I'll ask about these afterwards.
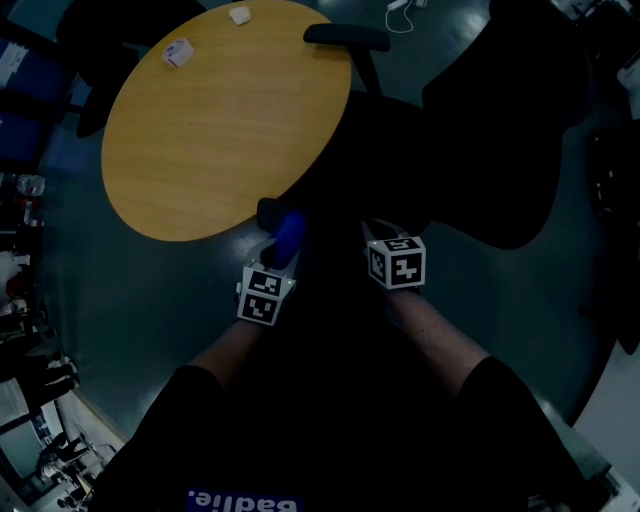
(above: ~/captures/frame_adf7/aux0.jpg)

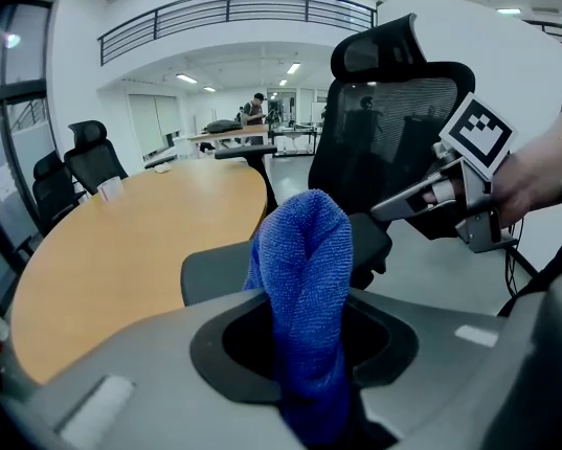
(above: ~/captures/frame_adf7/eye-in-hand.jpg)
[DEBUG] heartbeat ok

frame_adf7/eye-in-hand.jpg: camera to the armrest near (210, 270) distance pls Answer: It's roughly 15.0 cm from the lens.
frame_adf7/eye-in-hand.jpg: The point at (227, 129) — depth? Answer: That's 177.2 cm.
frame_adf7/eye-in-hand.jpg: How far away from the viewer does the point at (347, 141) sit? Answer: I'd say 43.8 cm.
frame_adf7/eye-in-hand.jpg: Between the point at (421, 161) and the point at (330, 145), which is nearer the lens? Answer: That would be the point at (421, 161).
